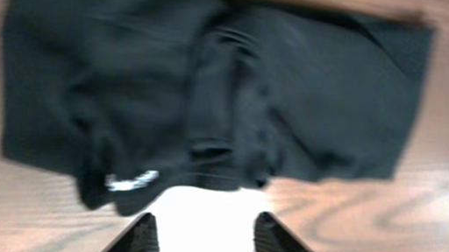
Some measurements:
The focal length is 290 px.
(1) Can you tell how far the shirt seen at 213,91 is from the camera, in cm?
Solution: ~26.3 centimetres
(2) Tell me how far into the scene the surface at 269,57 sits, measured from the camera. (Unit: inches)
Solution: ~10.3 inches
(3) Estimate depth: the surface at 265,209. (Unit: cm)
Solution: ~32.5 centimetres
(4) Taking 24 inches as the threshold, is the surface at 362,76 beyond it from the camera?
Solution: nope
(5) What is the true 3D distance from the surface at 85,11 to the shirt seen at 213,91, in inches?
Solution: ~5.0 inches
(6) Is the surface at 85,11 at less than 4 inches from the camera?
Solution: nope
